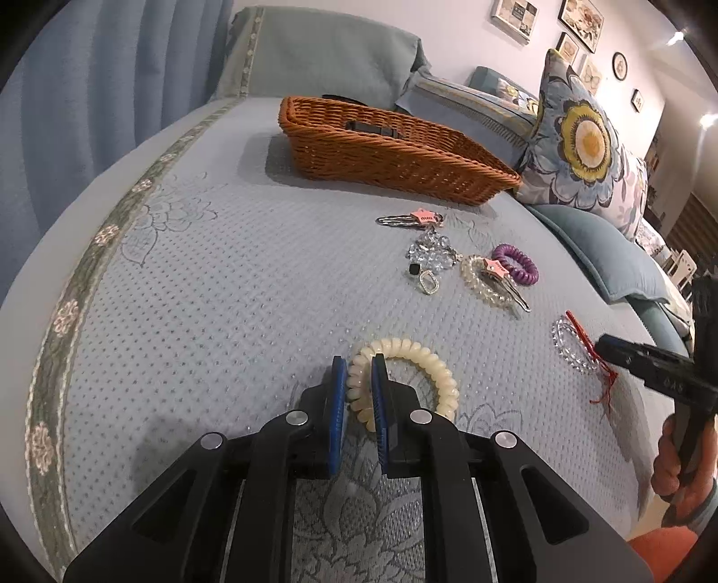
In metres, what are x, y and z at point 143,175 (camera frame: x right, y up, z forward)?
(-0.245, 0.138, 0.220)

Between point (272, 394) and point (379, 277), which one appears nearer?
point (272, 394)

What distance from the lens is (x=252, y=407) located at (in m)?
0.106

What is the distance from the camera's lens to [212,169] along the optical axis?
0.798ft

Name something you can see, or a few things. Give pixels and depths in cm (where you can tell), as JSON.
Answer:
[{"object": "cream spiral coil bracelet", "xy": [412, 363]}, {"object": "pale blue quilted bed", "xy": [224, 291], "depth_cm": 14.3}]

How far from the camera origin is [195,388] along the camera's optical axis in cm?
10.3

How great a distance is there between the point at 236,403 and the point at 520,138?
70.5 cm

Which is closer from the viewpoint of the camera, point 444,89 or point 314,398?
point 314,398

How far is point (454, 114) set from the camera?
2.221 feet

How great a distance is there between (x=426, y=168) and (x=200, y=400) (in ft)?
0.899

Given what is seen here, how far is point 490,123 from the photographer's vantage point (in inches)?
21.85

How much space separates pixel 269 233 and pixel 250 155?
0.550ft

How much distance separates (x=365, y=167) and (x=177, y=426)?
0.843 feet

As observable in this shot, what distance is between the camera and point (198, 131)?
0.341 metres

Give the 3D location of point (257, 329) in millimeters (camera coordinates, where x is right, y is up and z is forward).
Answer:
(-51, -17, 132)

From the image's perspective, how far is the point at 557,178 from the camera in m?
0.420

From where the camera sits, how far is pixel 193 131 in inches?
13.51

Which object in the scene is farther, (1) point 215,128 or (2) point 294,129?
(1) point 215,128
